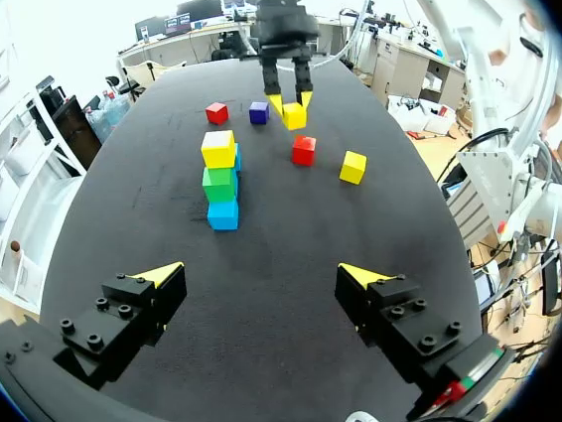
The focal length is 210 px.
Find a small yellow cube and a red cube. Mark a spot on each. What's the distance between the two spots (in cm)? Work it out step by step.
Small yellow cube: at (295, 115), depth ≈ 30.2 cm
Red cube: at (304, 143), depth ≈ 29.5 cm
Gap across the image ≈ 4.7 cm
Depth gap = 30.2 − 29.5 = 0.7 cm
Total distance = √(gap across the image² + depth gap²) = √(4.7² + 0.7²) = 4.8 cm
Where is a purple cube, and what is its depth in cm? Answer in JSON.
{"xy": [260, 111], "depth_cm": 35.9}
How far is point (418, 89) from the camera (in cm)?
146.6
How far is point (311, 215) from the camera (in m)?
0.254
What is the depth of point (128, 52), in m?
1.793
